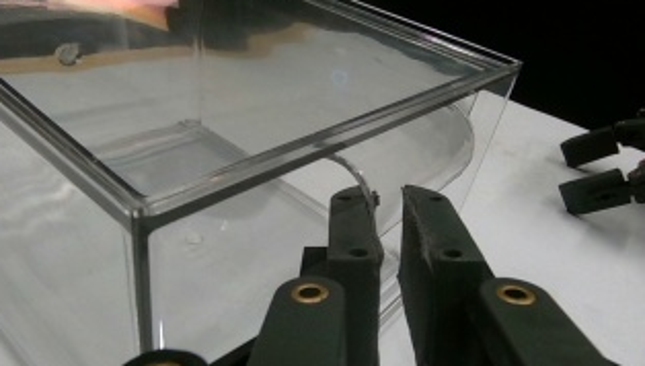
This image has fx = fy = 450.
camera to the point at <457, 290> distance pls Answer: about 76 millimeters
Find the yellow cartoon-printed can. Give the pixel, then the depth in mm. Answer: not visible
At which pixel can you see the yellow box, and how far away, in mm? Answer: no yellow box in view
